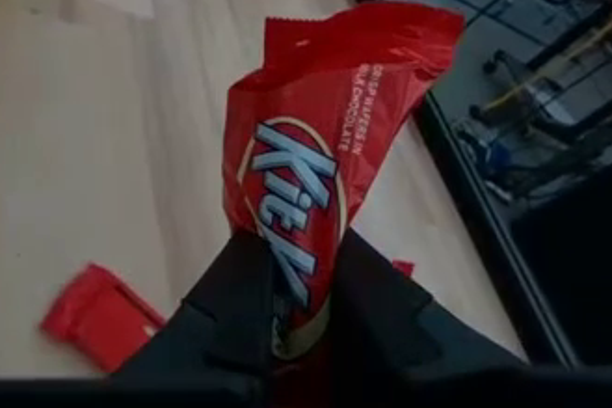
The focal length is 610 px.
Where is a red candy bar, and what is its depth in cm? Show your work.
Position in the image: (319, 107)
Edges: (228, 119), (369, 186)
Span in the image = sqrt((369 - 228)**2 + (186 - 119)**2) = 156 px
Actual span ~ 2.6 cm
Distance from the camera = focal length * actual span / span in the image = 610 * 2.6 / 156 = 10.2 cm
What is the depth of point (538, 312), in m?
0.413
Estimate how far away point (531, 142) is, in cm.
296.4
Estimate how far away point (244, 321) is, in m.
0.070
